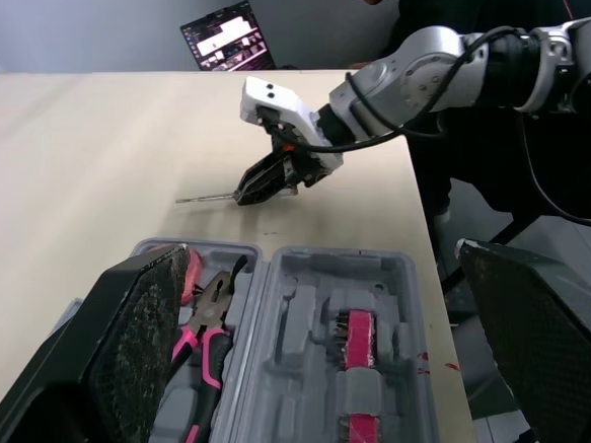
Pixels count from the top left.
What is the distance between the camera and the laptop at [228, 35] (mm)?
1004
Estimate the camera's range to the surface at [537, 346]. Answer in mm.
73
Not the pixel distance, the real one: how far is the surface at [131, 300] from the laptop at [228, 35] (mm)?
1062
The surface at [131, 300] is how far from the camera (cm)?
6.8
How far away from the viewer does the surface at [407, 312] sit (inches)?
11.7
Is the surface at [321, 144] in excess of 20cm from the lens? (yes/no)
yes
